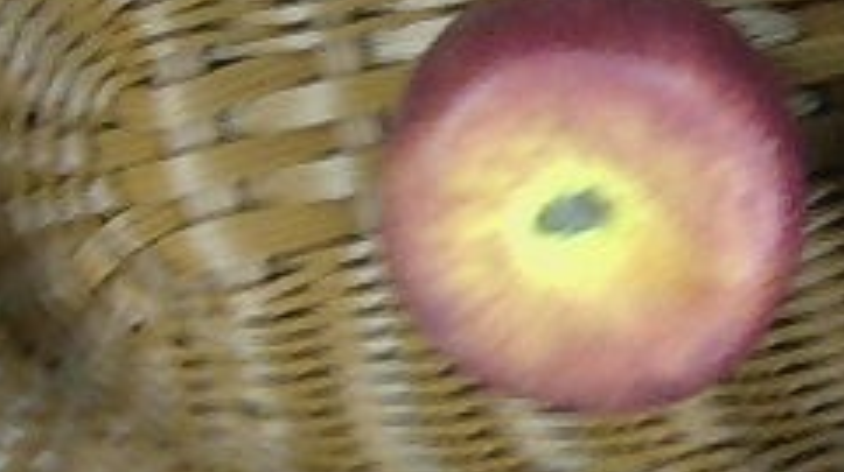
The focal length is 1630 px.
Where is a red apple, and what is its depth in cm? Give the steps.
Pixel: (593, 176)
Edges: (383, 192), (803, 192)
Size in the image = 803 - 383 = 420 px
True size ≈ 6.7 cm
Distance = focal length × true size / size in the image = 1630 × 6.7 / 420 = 26.0 cm
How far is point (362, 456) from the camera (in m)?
0.340
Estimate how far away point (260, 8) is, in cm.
31.7
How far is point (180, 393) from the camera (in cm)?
34.0
